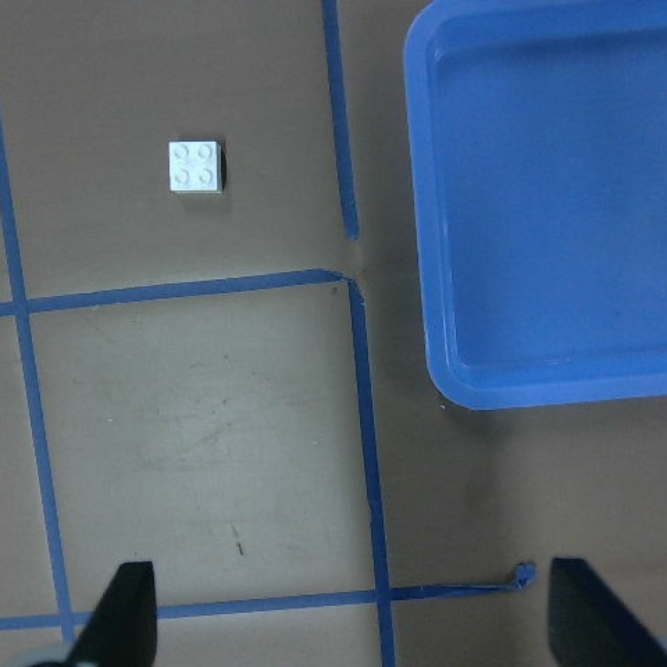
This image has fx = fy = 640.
Prompt: How far does the TCP still need to travel forward to reach the level of the tray at [577, 128]?
1. 0.166 meters 2. 0.295 meters
Response: 2

Prompt: Tell me whether the hand should shift up or down, as the wrist camera sees it, to point at the tray at [577, 128].
1. up 2. down
Response: 1

Prompt: left or right to line up w/ the tray at [577, 128]?
1. right 2. left
Response: 1

